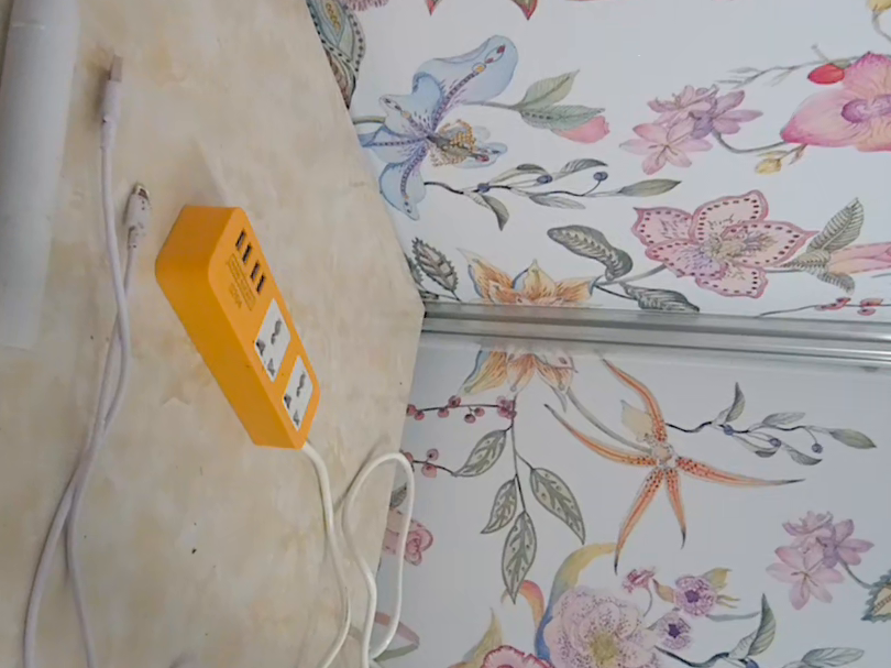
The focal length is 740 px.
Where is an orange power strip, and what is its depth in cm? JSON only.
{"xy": [208, 269], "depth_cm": 35.8}
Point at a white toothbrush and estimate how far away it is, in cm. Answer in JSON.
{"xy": [2, 314], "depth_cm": 25.7}
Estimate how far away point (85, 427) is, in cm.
32.9
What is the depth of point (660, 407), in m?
0.826
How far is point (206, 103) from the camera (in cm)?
39.8
